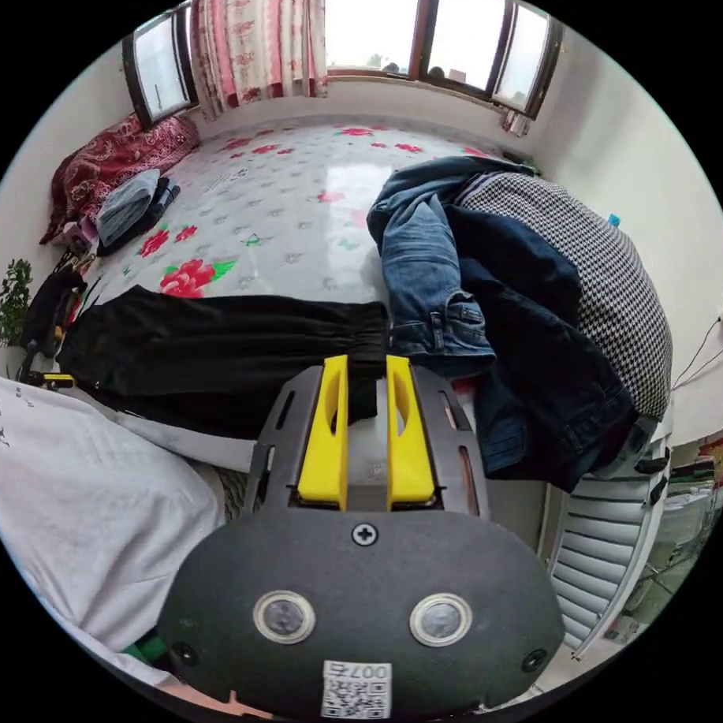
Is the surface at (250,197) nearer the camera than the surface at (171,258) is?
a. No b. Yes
a
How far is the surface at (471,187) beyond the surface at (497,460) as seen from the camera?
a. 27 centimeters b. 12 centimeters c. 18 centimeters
b
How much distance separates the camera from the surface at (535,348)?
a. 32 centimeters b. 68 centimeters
a
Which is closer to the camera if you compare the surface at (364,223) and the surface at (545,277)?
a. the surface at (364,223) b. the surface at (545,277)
b
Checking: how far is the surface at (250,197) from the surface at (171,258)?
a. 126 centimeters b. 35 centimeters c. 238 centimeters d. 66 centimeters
b
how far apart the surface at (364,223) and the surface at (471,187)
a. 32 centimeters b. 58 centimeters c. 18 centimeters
a
